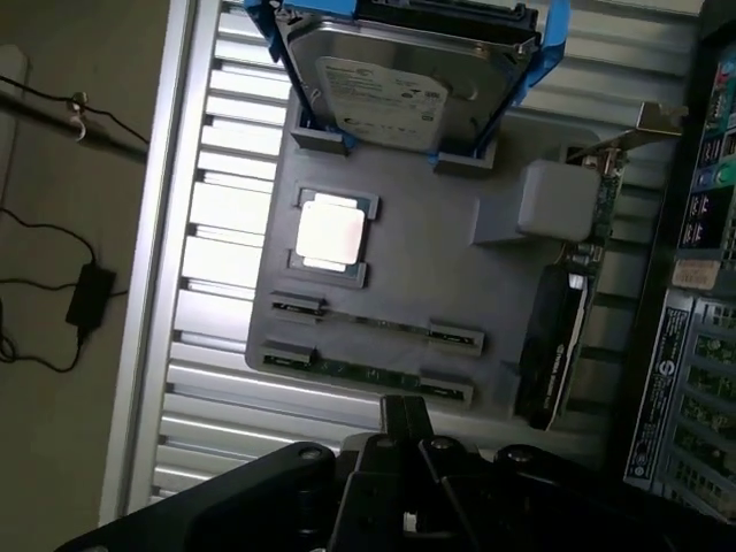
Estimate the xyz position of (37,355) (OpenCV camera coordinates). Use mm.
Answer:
(-906, 205, 1231)

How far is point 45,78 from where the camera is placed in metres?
1.198

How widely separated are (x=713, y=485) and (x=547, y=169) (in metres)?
0.223

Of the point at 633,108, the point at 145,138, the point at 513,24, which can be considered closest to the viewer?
the point at 513,24

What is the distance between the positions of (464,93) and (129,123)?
1.235m

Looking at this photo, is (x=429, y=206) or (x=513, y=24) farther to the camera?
(x=429, y=206)

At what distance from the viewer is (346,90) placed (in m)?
0.221

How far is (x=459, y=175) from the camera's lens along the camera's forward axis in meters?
0.308

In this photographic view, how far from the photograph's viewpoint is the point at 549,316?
25.5cm

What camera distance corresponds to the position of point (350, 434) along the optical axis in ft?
1.092

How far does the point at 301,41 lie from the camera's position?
0.595 feet

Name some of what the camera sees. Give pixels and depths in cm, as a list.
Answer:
- ram (351, 370): 31.4 cm
- silver hard drive (408, 85): 20.4 cm
- square processor (329, 228): 30.2 cm
- grey holder (404, 276): 31.5 cm

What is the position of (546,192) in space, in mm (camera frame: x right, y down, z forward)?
(70, -34, 174)

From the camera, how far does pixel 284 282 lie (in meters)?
0.319

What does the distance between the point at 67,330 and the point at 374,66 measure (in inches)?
52.49

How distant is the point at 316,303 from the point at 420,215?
93 millimetres

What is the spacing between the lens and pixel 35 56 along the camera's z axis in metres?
1.198

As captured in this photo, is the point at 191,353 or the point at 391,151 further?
the point at 191,353
